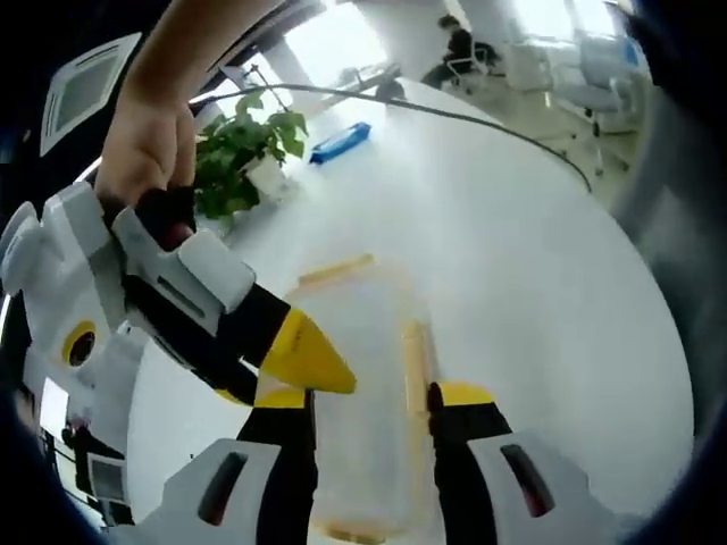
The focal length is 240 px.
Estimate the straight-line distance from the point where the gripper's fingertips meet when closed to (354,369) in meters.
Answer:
0.08

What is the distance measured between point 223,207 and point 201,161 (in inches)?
5.49

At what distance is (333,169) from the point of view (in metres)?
0.51

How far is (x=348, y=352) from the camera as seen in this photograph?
0.21 metres

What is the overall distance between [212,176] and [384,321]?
1.502 ft

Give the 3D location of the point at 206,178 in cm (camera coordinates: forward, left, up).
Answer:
(39.0, 34.5, 19.5)

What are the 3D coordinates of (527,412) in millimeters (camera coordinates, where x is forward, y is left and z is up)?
(117, -107, -96)

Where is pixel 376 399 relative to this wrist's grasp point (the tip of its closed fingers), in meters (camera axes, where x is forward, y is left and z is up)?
(0.050, -0.007, -0.052)

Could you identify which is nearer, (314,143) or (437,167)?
(437,167)

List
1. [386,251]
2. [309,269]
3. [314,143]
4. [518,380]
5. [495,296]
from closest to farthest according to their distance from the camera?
[518,380]
[495,296]
[386,251]
[309,269]
[314,143]

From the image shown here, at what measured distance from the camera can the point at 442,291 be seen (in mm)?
208

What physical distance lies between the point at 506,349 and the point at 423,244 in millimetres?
139

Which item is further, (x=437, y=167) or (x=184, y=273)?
(x=437, y=167)

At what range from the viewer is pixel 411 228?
0.895ft

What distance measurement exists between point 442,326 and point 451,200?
16.1 cm

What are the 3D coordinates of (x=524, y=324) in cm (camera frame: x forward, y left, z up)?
(15.5, -11.9, -4.0)

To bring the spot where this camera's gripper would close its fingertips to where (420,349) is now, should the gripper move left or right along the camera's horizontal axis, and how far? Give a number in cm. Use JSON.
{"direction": "right", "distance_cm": 4.3}

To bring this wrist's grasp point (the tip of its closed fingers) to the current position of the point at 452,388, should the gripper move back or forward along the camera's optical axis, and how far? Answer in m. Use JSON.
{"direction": "back", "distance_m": 0.034}

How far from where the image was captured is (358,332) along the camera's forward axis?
0.730ft

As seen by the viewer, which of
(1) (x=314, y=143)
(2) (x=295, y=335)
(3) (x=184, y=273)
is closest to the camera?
(3) (x=184, y=273)

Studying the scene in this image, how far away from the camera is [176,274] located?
2.66 inches

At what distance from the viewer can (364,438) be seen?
157 millimetres

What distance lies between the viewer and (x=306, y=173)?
0.58m

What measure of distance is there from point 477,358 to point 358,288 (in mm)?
142

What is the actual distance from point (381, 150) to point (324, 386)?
1.560ft

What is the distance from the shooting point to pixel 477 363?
0.514 feet

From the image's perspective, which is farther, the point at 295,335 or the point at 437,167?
the point at 437,167
